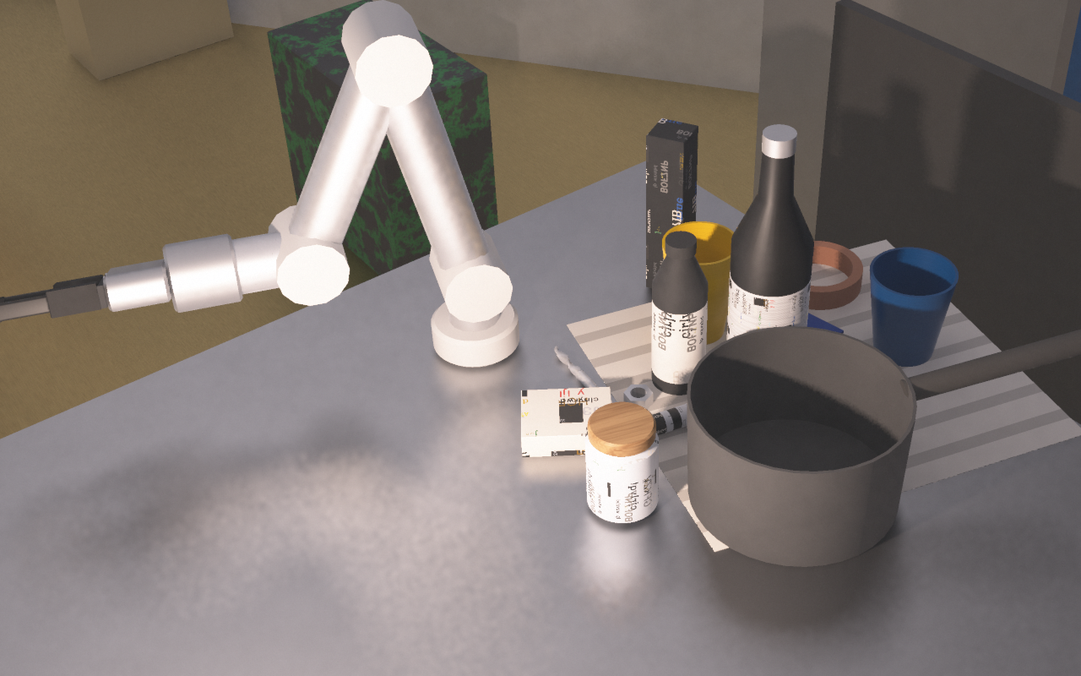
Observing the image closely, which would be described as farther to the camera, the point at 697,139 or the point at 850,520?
the point at 697,139

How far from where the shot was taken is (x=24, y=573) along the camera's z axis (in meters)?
1.293

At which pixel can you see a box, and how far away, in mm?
(669,185), 1496 mm

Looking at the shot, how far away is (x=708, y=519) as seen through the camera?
1286 millimetres

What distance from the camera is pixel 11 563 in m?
1.304

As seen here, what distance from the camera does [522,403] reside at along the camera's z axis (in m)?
1.407

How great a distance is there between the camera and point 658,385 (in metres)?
1.451

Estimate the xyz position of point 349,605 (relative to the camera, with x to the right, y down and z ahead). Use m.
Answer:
(-0.167, 0.233, 1.246)

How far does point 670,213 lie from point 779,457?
305 millimetres

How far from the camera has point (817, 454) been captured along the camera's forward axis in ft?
4.470

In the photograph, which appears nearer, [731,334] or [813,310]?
[731,334]

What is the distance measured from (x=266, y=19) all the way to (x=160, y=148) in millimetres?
715

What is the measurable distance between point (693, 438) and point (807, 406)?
7.14 inches

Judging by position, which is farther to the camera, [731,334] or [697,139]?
[697,139]

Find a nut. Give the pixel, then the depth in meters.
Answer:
(638, 395), 1.444 meters

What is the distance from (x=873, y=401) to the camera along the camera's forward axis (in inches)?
52.58

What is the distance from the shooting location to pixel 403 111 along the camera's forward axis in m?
1.312

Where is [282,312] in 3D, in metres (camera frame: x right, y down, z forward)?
(-0.570, -0.057, 3.160)

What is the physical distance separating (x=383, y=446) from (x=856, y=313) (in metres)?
0.528
